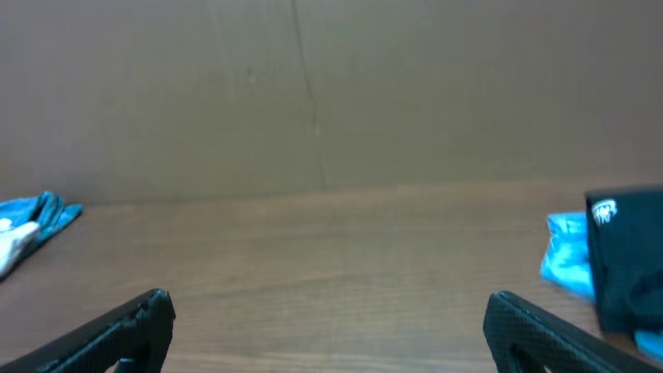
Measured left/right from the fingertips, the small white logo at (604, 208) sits 301 mm to the right.
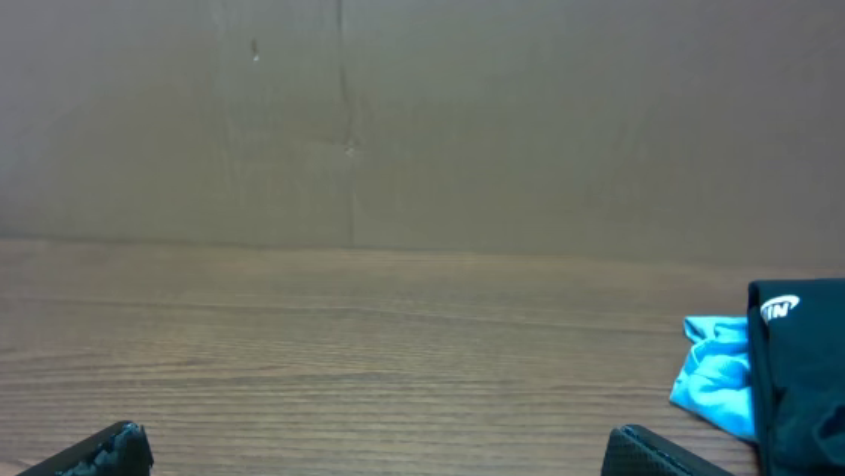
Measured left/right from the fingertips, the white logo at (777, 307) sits 290 mm to the right.
